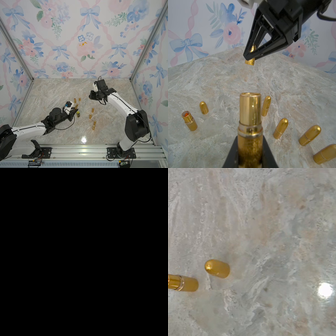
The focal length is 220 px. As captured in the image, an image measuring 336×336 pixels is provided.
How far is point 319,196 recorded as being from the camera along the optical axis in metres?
0.258

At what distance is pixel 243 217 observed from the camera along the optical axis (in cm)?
28.6

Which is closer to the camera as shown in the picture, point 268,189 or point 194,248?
point 268,189

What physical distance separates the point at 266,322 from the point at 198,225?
0.158 m

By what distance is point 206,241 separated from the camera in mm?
300

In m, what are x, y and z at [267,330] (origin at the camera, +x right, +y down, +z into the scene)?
(0.017, 0.086, 0.245)

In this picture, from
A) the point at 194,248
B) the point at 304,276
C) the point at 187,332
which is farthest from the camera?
the point at 194,248

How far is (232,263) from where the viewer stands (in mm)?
279

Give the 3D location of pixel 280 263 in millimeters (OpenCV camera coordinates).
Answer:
(31, 14, 257)

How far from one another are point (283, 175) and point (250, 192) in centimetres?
4.3

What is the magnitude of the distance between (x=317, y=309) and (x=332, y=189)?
121mm

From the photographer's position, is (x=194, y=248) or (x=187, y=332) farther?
(x=194, y=248)

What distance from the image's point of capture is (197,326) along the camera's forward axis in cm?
27.8

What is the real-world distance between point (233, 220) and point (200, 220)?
0.176 feet

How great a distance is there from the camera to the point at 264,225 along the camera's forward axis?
27.4 cm

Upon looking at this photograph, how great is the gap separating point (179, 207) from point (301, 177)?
17.7 centimetres

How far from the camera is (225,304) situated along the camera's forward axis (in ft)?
0.887

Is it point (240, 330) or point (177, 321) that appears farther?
point (177, 321)

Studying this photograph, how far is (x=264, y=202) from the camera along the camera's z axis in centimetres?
28.0

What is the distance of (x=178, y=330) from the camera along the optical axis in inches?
11.31

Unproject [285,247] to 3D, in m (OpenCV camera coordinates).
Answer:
(0.037, -0.004, 0.259)

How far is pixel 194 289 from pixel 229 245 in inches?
2.88

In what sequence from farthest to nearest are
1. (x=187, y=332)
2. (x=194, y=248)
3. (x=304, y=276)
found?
(x=194, y=248)
(x=187, y=332)
(x=304, y=276)
